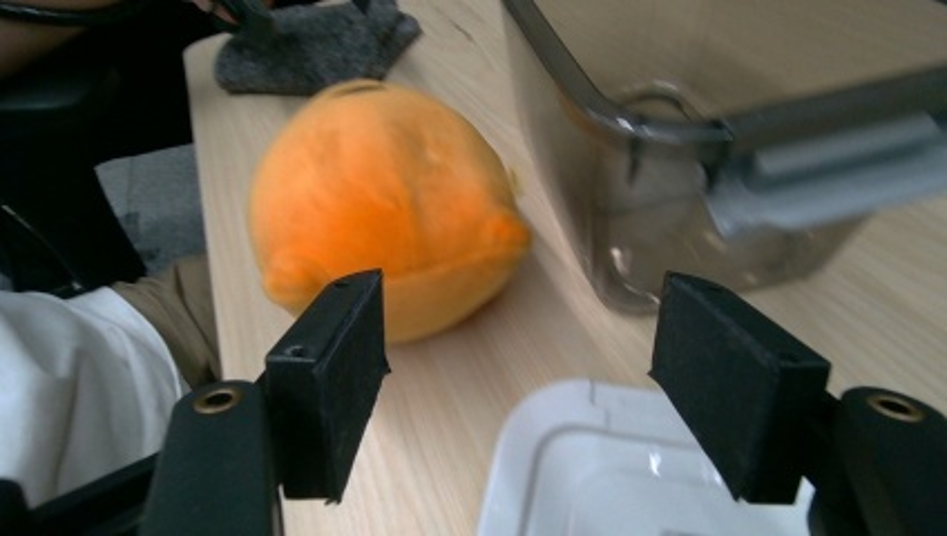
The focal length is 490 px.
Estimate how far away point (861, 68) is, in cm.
35.2
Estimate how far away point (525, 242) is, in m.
0.207
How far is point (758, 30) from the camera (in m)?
0.403
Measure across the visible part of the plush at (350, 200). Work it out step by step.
Physical span ≈ 12.5 cm
Opposite edges: (255, 174), (527, 250)
Apparent span = √((527 - 255)² + (250 - 174)²) = 282 px
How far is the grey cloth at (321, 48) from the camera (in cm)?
44.6
